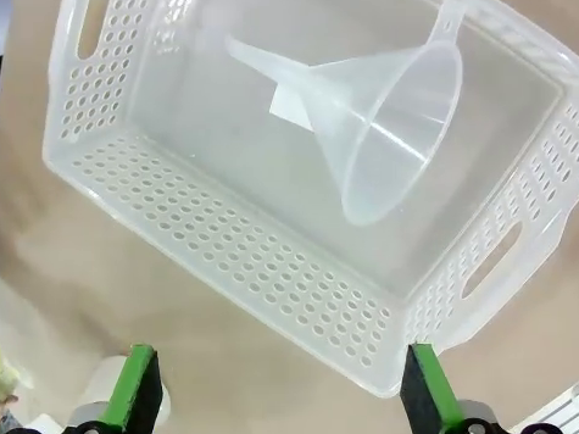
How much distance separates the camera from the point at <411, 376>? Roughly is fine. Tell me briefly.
Approximately 0.12m.
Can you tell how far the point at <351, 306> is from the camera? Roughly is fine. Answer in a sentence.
The camera is 0.29m from the point at <351, 306>.
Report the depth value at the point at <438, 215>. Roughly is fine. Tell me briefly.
0.27m from the camera.
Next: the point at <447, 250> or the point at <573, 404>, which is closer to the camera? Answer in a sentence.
It's the point at <447, 250>.
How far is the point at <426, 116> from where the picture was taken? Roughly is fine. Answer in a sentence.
It's about 0.25m away.
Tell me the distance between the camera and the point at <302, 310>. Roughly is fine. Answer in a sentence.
It's roughly 0.27m from the lens.
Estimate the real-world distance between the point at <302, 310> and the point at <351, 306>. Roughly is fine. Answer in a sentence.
The distance is about 0.04m.
